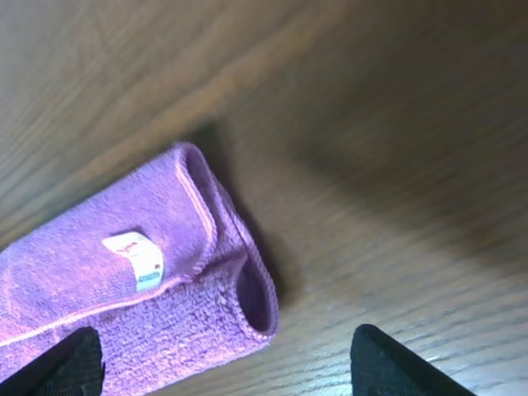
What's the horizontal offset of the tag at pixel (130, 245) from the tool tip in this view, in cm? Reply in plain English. The lateral shift required before the jaws line up with the tag at pixel (130, 245) is 4.6 cm left.
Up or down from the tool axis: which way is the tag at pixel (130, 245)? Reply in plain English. In the gripper's own frame, pointing straight at the tag at pixel (130, 245) requires the gripper to move down.
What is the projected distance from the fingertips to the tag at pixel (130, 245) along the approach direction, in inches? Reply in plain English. The along-axis distance from the fingertips to the tag at pixel (130, 245) works out to 3.9 in.
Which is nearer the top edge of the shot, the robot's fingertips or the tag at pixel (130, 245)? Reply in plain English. The tag at pixel (130, 245) is nearer the top of the shot than the robot's fingertips.
